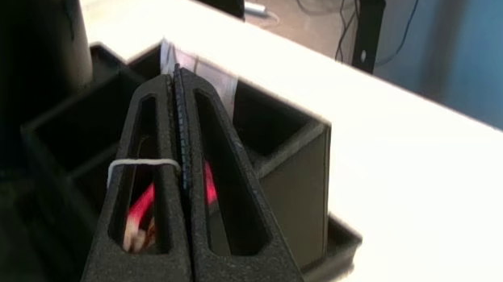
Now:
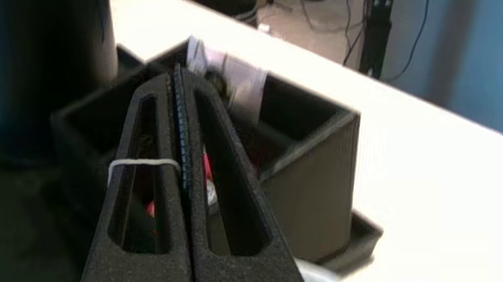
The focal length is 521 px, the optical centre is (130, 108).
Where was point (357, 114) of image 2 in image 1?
[328, 125]
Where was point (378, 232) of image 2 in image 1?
[357, 239]
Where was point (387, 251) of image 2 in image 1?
[368, 258]
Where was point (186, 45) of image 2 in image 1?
[158, 48]
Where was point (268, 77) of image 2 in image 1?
[239, 84]
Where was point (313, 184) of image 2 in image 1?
[284, 199]
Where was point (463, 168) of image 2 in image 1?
[448, 164]
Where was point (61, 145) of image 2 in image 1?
[32, 158]
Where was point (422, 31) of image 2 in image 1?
[418, 8]
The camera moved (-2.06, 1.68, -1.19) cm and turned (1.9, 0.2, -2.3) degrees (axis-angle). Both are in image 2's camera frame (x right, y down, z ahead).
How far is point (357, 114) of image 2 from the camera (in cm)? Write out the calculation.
Match in image 1: (328, 125)
Lens distortion: small
Corrected for the turn = (328, 125) rotated by (-1.9, -0.2, 2.3) degrees = (325, 150)
Parallax in y = 150 - 114 = 36 px
Pixels from centre = 150 - 108 = 42 px
Depth = (focal length * move down - pixels from centre * move ahead) / parallax = (521 * 1.68 - 42 * (-1.19)) / 36 = (875.28 - (-49.98)) / 36 = 925.26 / 36 = 25.7 cm
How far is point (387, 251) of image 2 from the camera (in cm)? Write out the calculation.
Match in image 1: (368, 258)
Lens distortion: small
Corrected for the turn = (368, 258) rotated by (-1.9, -0.2, 2.3) degrees = (362, 286)
Parallax in y = 286 - 251 = 35 px
Pixels from centre = 286 - 108 = 178 px
Depth = (focal length * move down - pixels from centre * move ahead) / parallax = (521 * 1.68 - 178 * (-1.19)) / 35 = (875.28 - (-211.82)) / 35 = 1087.1 / 35 = 31.1 cm
